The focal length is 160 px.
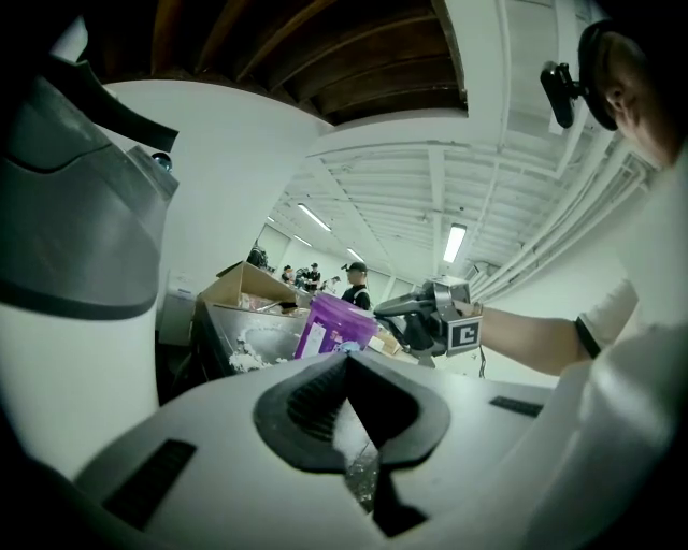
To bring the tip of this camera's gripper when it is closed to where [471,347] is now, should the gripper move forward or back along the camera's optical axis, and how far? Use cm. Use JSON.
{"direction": "forward", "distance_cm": 9.4}

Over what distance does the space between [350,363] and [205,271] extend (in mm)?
1469

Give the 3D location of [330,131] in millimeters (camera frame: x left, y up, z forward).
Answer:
(148, 1464, 1360)

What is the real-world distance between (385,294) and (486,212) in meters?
3.30

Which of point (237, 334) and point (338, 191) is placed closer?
point (237, 334)

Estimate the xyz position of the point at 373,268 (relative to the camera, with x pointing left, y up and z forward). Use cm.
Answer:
(-85.5, 14.9, 479.3)

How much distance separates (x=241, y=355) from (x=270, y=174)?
1.44 meters

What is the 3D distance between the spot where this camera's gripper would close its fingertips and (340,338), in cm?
19.5

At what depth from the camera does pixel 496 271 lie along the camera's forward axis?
240.1cm

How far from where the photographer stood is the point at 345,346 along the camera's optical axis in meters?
0.29

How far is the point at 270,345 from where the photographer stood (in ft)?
1.12

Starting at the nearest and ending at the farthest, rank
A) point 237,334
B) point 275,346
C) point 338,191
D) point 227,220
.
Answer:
point 237,334 → point 275,346 → point 227,220 → point 338,191

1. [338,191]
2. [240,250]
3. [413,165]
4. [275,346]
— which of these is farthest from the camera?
[338,191]

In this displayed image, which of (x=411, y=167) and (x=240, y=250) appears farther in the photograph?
(x=411, y=167)

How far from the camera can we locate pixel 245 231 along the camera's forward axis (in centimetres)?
124.0

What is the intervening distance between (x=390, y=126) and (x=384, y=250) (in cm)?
351.1

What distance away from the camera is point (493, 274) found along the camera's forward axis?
225.5 centimetres

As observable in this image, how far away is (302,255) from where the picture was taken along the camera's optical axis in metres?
4.86

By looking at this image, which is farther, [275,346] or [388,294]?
[388,294]

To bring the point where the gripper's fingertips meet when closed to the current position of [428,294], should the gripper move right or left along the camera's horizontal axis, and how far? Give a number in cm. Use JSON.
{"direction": "right", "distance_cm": 14.8}

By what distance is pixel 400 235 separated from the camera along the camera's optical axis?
11.153 feet

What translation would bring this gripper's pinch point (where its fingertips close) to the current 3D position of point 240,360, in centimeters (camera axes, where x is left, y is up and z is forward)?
(19.1, -10.0, 12.6)

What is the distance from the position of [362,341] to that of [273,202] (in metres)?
1.47

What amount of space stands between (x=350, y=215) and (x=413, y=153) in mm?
2026

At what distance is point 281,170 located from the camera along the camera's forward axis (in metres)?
1.25

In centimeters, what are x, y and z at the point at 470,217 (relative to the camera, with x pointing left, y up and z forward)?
(-170.7, 75.8, 182.8)

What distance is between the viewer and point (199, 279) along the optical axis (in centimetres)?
103.4
